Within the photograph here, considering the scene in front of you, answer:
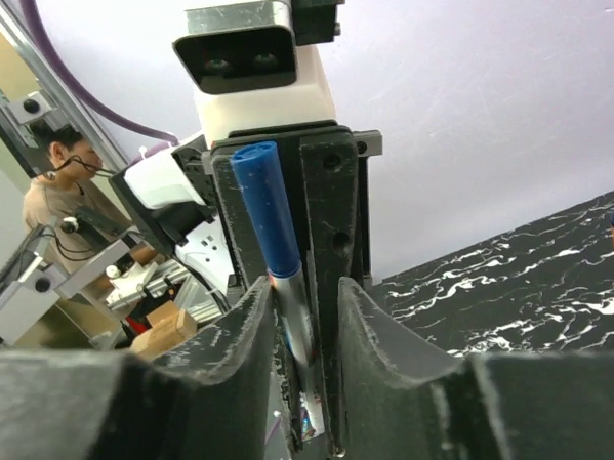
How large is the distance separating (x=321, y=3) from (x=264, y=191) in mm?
82

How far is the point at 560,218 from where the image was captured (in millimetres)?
681

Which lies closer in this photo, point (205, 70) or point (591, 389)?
point (591, 389)

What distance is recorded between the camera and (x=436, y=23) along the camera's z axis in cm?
61.8

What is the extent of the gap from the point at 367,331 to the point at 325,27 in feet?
0.386

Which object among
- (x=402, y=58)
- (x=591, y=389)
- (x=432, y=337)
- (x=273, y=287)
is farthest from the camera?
(x=402, y=58)

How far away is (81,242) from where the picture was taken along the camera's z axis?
75.9 cm

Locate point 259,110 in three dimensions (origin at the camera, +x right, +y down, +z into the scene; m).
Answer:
(-0.020, -0.052, 0.175)

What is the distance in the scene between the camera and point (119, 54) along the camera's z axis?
68.2cm

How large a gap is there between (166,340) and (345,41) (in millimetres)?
745

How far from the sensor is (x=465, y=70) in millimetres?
644

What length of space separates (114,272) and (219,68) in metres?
1.394

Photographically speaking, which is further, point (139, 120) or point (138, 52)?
point (139, 120)

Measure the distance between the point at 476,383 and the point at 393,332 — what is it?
61 millimetres

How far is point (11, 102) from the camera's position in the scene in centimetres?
66.9

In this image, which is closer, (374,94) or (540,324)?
(540,324)

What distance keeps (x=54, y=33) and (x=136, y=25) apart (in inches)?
5.68

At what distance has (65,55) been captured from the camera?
0.690 metres

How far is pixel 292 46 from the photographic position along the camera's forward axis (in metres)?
0.144

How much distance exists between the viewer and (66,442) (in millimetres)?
31

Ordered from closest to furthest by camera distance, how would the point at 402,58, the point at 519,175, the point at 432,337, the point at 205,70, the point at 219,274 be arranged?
1. the point at 205,70
2. the point at 219,274
3. the point at 432,337
4. the point at 402,58
5. the point at 519,175

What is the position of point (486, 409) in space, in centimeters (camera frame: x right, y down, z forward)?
(1.5, 1.5, 3.2)

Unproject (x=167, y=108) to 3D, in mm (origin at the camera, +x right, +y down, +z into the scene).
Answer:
(-248, -217, 718)
